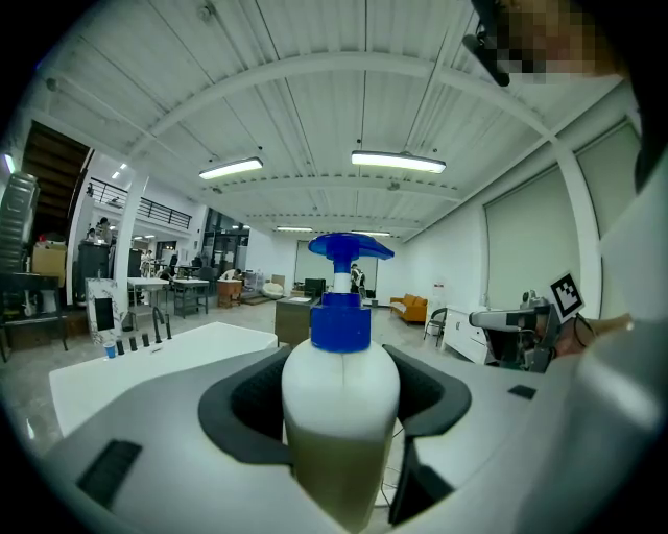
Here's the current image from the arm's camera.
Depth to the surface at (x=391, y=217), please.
14.1 ft

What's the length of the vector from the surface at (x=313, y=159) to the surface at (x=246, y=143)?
3.4 ft

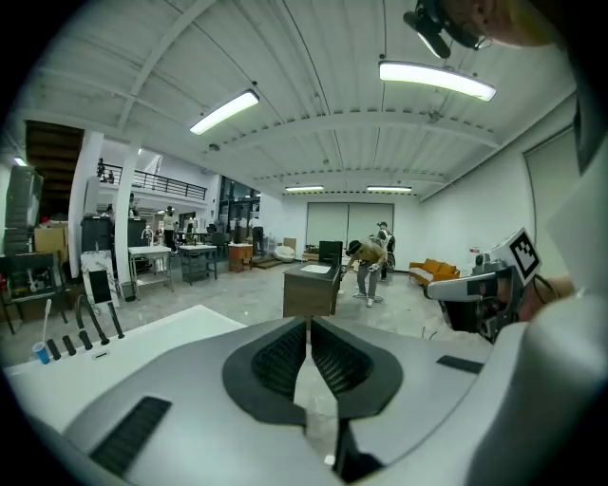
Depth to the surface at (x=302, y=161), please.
10.6 ft

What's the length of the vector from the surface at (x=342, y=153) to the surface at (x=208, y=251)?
11.9 ft

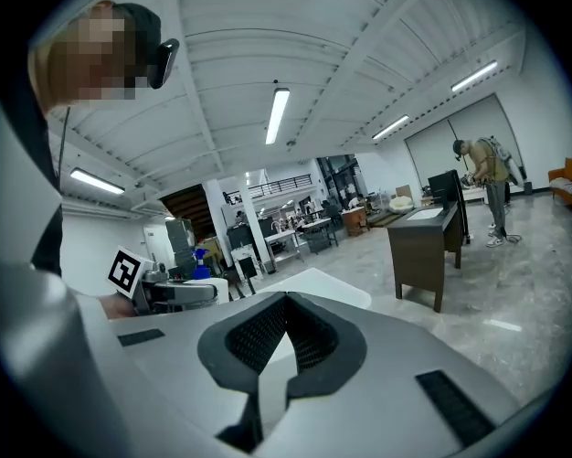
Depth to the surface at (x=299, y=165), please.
17.5 ft

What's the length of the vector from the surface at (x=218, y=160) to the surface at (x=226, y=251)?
7.3 ft

